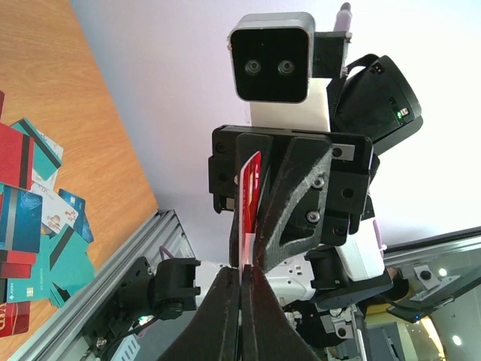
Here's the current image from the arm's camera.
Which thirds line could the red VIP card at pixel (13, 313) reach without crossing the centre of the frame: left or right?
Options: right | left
left
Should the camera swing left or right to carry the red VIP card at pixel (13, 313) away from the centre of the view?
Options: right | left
right
